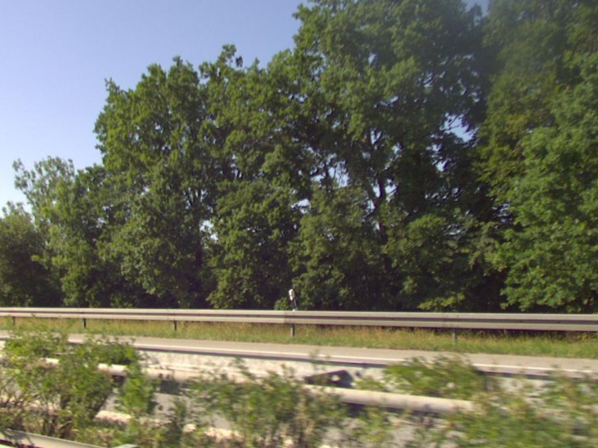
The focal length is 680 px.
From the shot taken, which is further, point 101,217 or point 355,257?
point 101,217

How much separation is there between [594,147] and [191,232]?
19561 mm

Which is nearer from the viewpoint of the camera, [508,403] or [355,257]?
[508,403]

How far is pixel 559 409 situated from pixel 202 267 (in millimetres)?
44933

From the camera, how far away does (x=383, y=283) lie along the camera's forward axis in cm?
4464

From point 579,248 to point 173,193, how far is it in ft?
71.7

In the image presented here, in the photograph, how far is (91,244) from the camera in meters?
53.3

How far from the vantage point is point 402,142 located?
142 ft

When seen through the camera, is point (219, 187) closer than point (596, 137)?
No

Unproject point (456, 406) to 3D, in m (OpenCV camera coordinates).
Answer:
(0.68, 0.79, 3.15)

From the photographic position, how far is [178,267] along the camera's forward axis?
130 feet

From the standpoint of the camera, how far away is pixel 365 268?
4465cm

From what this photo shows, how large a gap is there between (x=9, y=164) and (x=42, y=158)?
12.2 feet

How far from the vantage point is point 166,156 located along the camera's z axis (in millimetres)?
47295

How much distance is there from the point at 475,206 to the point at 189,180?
59.9ft

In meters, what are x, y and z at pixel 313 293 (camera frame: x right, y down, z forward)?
(0.72, 3.83, 39.05)

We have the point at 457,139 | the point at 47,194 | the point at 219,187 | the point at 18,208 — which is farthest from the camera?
the point at 18,208

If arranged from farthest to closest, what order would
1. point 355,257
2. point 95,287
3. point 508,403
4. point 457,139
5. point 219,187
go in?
point 95,287 → point 219,187 → point 457,139 → point 355,257 → point 508,403

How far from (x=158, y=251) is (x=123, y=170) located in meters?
19.5

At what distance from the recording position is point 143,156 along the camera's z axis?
48.0 metres

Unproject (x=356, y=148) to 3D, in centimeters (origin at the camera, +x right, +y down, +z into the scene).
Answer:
(305, -407, 4014)

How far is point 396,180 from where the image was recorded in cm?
4177

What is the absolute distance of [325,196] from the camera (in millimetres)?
39143
